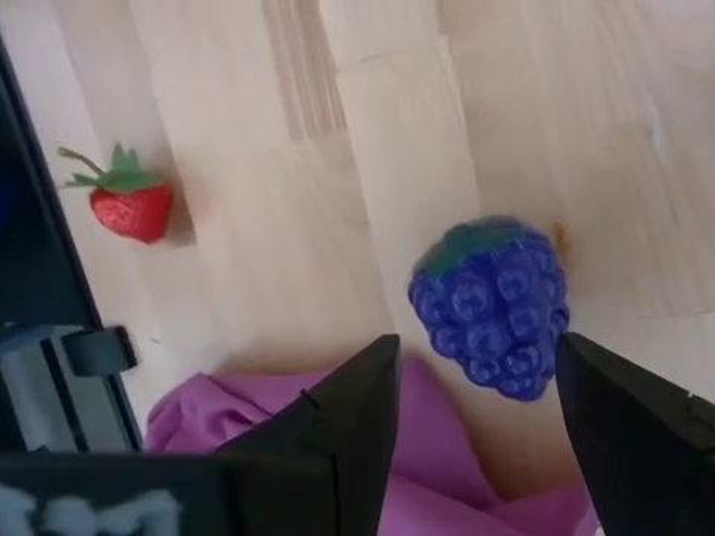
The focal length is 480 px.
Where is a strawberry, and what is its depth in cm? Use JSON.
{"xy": [133, 198], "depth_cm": 20.9}
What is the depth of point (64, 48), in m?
0.231
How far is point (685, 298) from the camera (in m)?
0.159
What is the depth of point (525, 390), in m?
0.154
